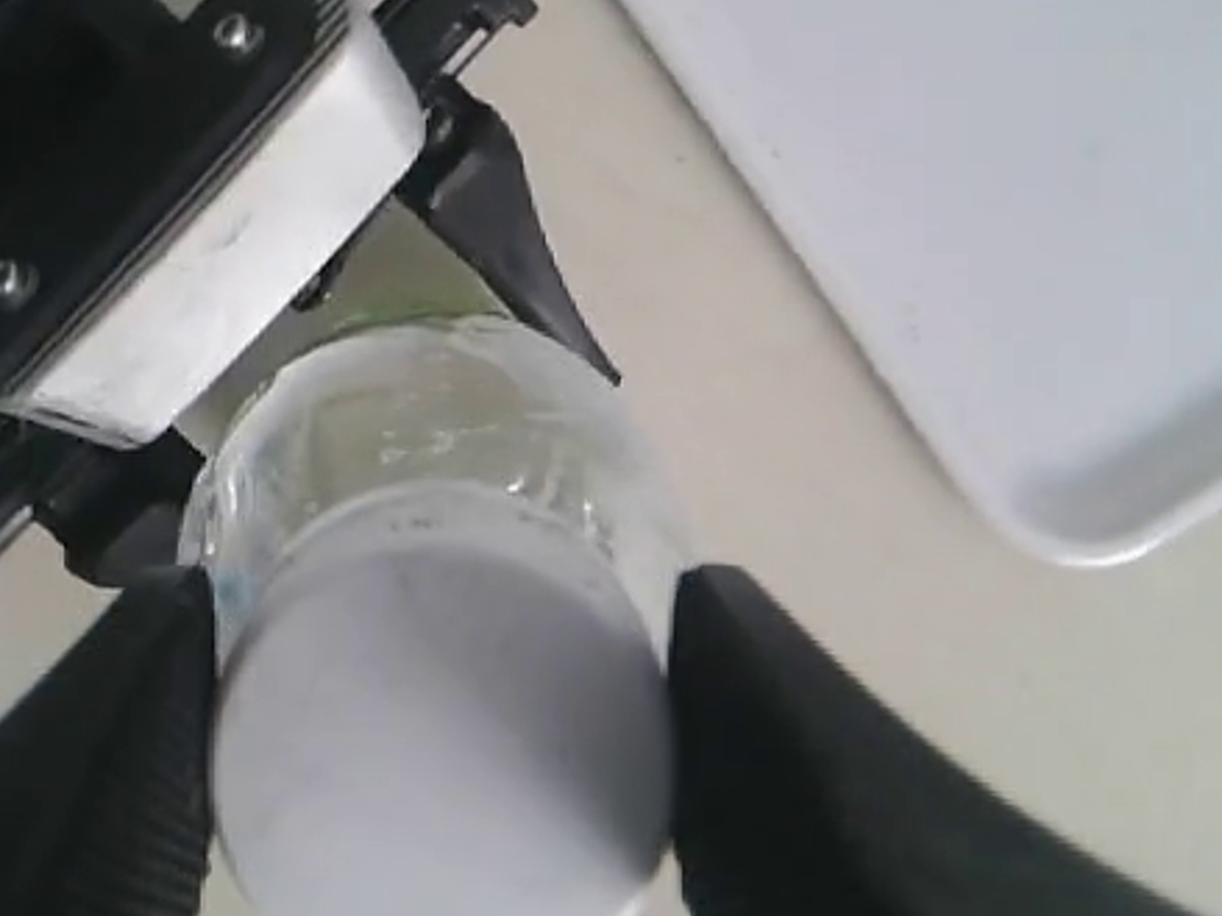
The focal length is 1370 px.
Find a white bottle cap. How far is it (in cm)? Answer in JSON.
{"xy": [413, 786], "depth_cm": 8.2}
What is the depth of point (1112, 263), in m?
0.339
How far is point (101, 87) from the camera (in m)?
0.225
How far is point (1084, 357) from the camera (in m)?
0.340
